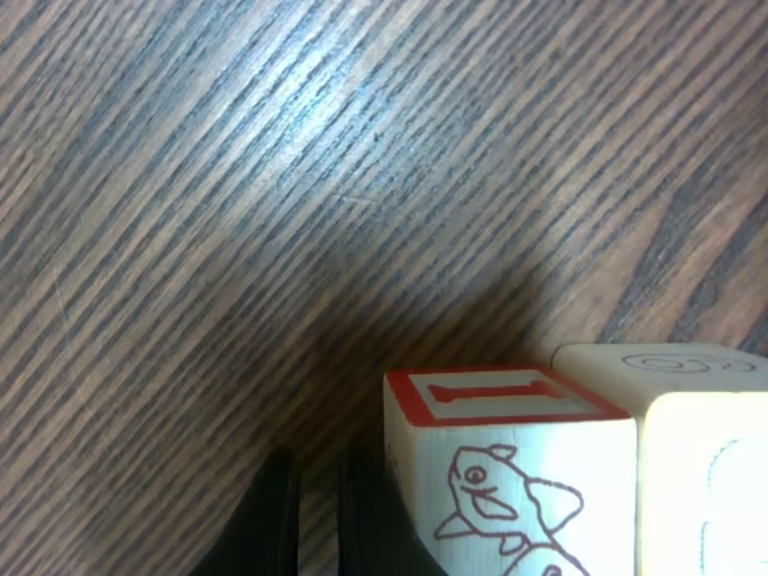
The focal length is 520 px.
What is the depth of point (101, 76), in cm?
9.6
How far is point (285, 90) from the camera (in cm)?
9.4
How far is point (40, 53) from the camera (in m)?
0.096
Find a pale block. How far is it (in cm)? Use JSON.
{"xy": [511, 448], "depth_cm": 6.6}
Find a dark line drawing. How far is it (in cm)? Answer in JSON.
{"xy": [487, 517], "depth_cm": 6.7}
